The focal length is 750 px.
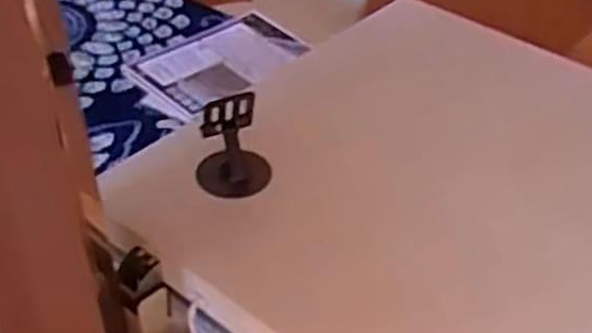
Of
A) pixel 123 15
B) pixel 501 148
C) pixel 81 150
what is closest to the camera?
pixel 81 150

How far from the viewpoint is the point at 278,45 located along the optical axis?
126.8cm

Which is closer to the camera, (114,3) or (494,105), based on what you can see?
(494,105)

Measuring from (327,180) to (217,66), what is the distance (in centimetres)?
43.6

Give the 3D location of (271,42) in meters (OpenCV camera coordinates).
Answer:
(-0.042, -0.208, 1.282)

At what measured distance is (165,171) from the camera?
0.858 meters

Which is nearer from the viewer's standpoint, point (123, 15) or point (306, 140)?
point (306, 140)

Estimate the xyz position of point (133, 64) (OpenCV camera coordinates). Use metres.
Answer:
(-0.269, -0.168, 1.252)

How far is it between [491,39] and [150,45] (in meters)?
0.590

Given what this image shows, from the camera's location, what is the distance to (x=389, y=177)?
2.948ft

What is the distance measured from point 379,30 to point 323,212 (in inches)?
11.25

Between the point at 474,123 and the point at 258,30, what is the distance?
524 millimetres

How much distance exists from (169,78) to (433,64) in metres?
0.479

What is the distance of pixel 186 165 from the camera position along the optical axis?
2.819 feet

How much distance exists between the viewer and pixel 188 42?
4.318ft

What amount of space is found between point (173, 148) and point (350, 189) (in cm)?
21.3

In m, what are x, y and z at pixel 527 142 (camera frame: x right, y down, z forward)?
(0.283, -0.029, 0.930)

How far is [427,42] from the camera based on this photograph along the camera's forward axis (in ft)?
3.176

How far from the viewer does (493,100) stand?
931 mm

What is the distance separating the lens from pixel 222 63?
4.144 ft

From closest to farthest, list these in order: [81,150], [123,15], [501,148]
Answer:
[81,150] < [501,148] < [123,15]

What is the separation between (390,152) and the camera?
0.906 meters
